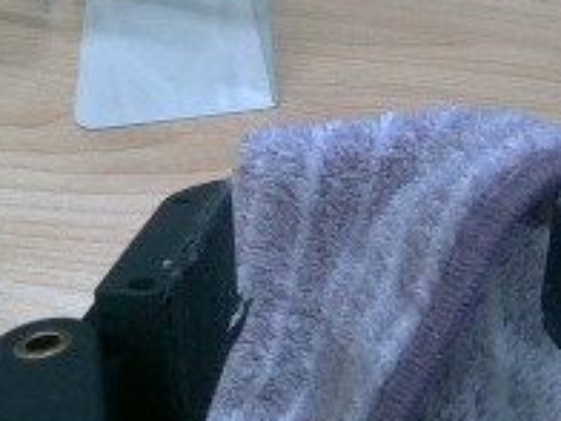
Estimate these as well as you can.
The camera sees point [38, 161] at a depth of 25.4 cm.
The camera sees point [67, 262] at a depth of 22.0 cm.
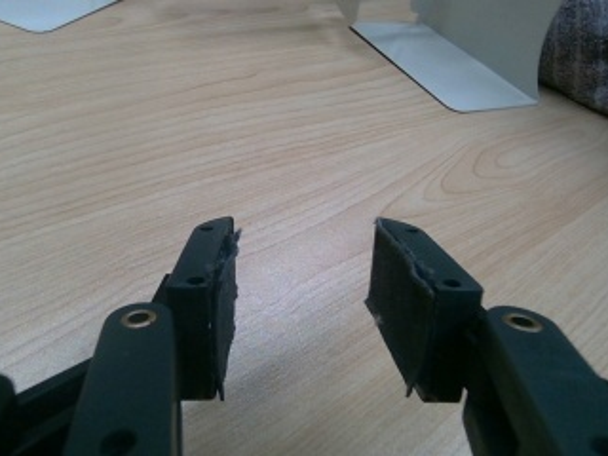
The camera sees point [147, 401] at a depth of 5.0 cm.
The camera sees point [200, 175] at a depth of 17.7 cm.
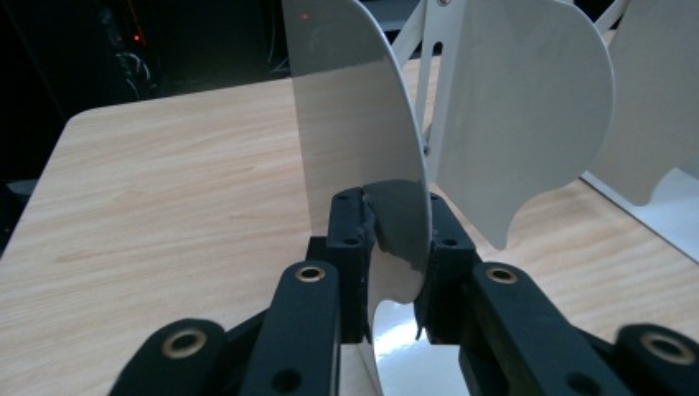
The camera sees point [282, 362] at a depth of 5.2 cm.
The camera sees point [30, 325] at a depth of 20.7 cm.
